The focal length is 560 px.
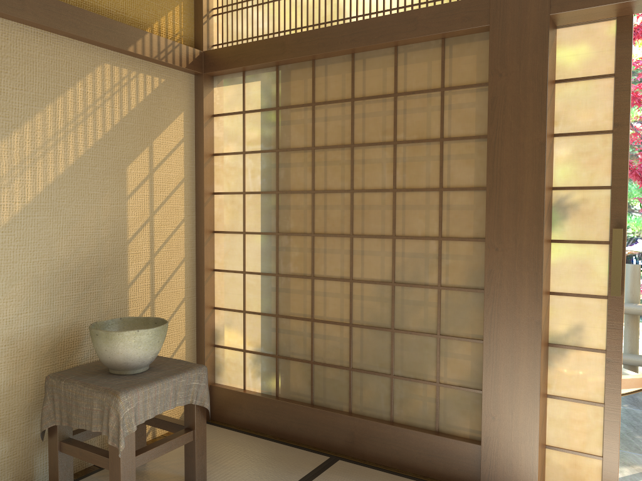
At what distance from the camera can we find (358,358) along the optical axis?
3.10 m

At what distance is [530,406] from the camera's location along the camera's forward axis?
254 centimetres

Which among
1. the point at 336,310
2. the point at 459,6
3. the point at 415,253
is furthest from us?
the point at 336,310

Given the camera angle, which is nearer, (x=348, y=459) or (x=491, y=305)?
(x=491, y=305)

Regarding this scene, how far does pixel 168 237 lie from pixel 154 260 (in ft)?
0.57

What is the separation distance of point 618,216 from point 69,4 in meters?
2.82

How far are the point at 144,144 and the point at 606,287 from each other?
2.54m

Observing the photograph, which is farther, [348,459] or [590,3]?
[348,459]

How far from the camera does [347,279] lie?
10.2 ft

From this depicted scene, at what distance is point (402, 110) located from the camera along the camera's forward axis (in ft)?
9.53

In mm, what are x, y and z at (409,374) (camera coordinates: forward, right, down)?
(2945, 467, 712)

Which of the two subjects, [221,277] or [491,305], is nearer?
[491,305]

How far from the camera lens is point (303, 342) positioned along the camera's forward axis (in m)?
3.29

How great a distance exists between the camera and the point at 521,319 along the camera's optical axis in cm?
254

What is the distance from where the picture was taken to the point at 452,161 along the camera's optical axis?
277 centimetres

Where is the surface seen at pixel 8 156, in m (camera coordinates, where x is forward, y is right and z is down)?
(2.55, -1.43, -0.38)

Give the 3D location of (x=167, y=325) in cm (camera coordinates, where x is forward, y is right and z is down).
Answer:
(267, -74, 41)

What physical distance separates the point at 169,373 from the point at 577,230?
6.63ft

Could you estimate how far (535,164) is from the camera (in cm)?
248

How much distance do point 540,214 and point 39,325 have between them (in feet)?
7.92

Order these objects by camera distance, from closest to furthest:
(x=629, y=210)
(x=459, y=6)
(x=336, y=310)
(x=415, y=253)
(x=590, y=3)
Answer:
(x=590, y=3) < (x=459, y=6) < (x=415, y=253) < (x=336, y=310) < (x=629, y=210)

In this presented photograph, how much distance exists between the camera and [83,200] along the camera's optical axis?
288cm

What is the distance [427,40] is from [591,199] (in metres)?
1.11
